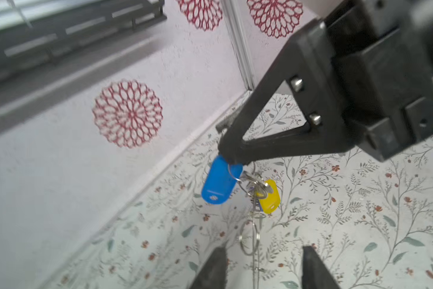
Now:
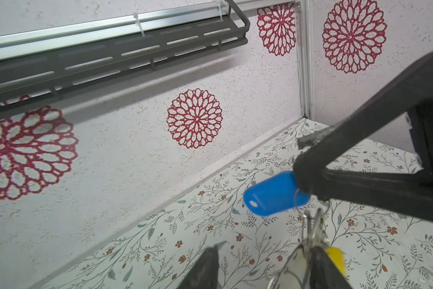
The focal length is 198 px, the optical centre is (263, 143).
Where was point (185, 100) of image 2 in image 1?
[112, 96]
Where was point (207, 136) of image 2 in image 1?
[150, 130]
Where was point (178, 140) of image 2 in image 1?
[116, 142]
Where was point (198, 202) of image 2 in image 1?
[156, 198]
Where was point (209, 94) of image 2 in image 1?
[139, 84]
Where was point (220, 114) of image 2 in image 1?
[158, 104]
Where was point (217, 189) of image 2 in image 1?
[174, 181]
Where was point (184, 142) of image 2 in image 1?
[124, 142]
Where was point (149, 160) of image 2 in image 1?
[86, 171]
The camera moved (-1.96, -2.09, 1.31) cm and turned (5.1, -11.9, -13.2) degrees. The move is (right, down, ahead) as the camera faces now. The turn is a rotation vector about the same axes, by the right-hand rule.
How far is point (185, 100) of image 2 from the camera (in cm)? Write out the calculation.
Same point in image 1: (112, 96)
Lens distortion: small
Corrected for the turn = (112, 96) rotated by (-5.1, 11.9, 13.2) degrees = (181, 94)
Parallax in y = 94 - 100 = -6 px, too small to triangulate
Depth ≈ 55.7 cm
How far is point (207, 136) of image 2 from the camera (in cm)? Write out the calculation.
Same point in image 1: (150, 130)
Lens distortion: small
Corrected for the turn = (150, 130) rotated by (-5.1, 11.9, 13.2) degrees = (203, 129)
Parallax in y = 129 - 136 = -7 px, too small to triangulate
Depth ≈ 63.2 cm
